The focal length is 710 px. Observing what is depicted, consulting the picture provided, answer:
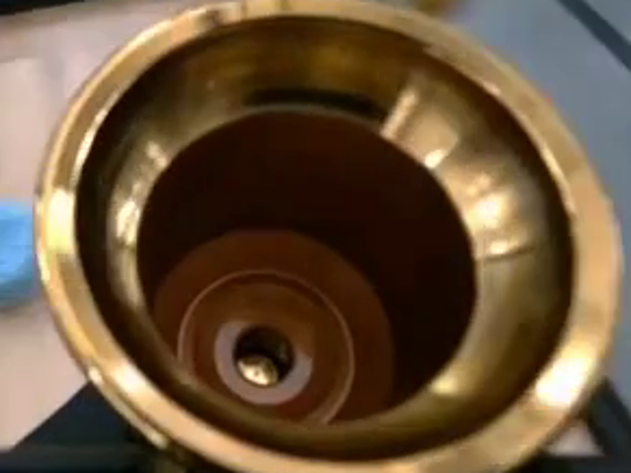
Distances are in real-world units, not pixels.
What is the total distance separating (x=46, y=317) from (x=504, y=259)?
37.8cm

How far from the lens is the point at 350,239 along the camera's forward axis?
0.094 m

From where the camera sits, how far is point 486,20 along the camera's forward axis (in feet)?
6.508

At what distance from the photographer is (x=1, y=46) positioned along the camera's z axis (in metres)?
0.526

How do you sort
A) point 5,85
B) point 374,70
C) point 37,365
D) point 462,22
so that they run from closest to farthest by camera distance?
point 374,70 → point 37,365 → point 5,85 → point 462,22

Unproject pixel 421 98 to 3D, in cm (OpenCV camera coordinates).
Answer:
(1.1, -1.5, 8.0)

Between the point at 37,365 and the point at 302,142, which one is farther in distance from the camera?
the point at 37,365

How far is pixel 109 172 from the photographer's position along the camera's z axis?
0.226 feet

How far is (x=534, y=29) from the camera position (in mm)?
1990

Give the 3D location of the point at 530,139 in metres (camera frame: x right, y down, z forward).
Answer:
(0.021, -0.010, 0.075)

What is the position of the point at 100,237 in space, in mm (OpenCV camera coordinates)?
(-21, 0, 67)

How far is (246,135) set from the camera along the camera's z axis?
8.3 centimetres

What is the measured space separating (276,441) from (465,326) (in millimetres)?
28

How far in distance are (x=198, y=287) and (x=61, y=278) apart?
0.111ft

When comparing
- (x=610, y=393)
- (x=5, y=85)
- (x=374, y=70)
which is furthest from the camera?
(x=5, y=85)

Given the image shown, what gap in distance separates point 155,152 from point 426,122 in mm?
30

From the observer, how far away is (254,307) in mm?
92

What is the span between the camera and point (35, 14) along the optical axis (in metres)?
0.553

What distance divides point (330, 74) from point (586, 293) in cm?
3.4

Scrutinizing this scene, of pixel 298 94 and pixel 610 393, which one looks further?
pixel 610 393

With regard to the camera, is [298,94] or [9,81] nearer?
[298,94]

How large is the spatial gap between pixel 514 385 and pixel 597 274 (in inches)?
0.49

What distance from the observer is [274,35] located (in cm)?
7.5
